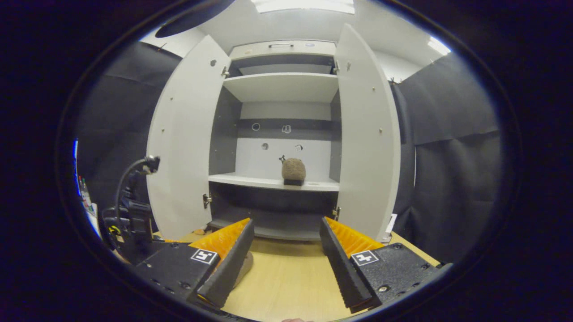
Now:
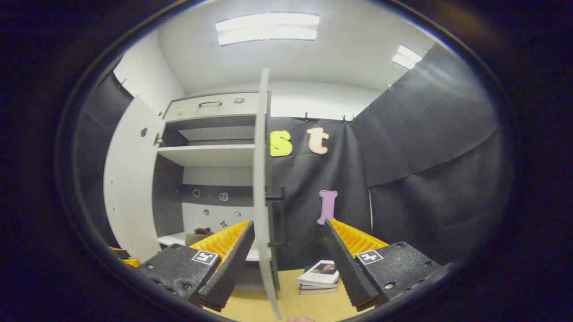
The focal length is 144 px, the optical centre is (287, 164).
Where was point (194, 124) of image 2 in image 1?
[263, 62]
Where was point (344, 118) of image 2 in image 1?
[392, 79]
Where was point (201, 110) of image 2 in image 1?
[271, 49]
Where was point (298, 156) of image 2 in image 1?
hidden
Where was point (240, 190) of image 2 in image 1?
[304, 124]
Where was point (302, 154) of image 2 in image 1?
hidden
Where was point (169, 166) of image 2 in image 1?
[232, 98]
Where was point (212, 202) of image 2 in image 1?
[272, 135]
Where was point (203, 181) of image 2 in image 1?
[266, 116]
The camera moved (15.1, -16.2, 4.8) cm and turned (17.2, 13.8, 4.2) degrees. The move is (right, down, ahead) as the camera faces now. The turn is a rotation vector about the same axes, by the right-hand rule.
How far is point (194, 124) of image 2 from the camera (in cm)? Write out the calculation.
Match in image 1: (263, 62)
Lens distortion: too large to triangulate
Estimated depth ≈ 54.7 cm
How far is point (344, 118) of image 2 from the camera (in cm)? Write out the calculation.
Match in image 1: (392, 79)
Lens distortion: too large to triangulate
Estimated depth ≈ 129.2 cm
